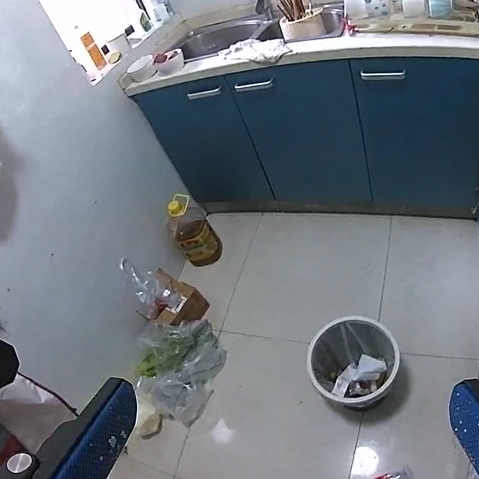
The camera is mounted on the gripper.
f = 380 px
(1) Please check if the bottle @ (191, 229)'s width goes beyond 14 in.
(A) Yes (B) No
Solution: B
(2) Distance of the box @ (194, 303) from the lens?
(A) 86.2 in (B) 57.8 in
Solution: B
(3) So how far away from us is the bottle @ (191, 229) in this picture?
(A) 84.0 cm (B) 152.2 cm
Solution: B
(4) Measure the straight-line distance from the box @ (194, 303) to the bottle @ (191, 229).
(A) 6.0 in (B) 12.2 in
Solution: B
